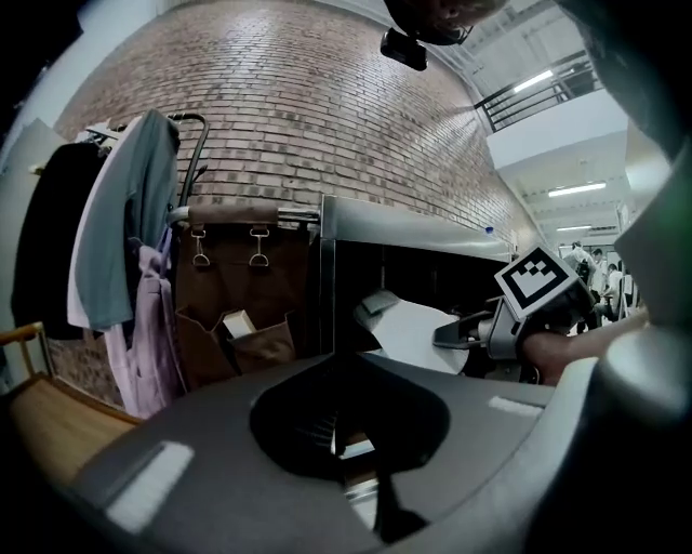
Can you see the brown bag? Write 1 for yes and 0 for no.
1

